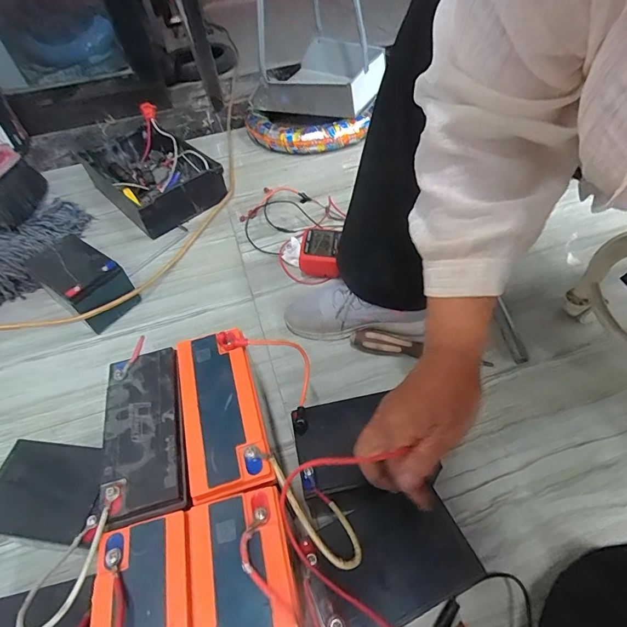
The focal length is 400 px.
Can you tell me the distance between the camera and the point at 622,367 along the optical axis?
598 millimetres

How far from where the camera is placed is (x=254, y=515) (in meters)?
0.343

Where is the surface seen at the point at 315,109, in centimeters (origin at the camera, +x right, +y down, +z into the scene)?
(0.7, -58.2, 113.4)

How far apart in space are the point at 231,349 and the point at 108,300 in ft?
1.179

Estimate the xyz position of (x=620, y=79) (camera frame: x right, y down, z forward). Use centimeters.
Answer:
(16.0, -12.2, 20.7)

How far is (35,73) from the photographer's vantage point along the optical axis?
1837 millimetres

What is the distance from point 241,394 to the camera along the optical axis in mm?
424

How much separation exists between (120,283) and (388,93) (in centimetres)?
53.6

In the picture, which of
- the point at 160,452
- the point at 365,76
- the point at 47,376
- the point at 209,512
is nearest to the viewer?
the point at 209,512

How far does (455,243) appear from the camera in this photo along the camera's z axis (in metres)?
0.334

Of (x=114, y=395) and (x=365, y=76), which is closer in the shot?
(x=114, y=395)

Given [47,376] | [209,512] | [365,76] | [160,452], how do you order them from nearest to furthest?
1. [209,512]
2. [160,452]
3. [47,376]
4. [365,76]

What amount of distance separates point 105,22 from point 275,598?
2.121m

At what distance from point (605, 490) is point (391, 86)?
0.560 meters

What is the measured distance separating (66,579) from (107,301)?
43.0 centimetres

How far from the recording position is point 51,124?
4.226ft

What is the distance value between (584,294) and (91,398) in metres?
0.795

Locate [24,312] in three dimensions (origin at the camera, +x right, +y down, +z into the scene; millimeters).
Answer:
(-569, -2, 782)

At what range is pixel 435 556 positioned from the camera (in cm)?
37.6

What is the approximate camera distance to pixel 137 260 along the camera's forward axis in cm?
85.6

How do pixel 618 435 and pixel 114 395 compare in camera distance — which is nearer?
pixel 114 395

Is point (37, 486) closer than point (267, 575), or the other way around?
point (267, 575)

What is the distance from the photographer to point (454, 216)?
334mm
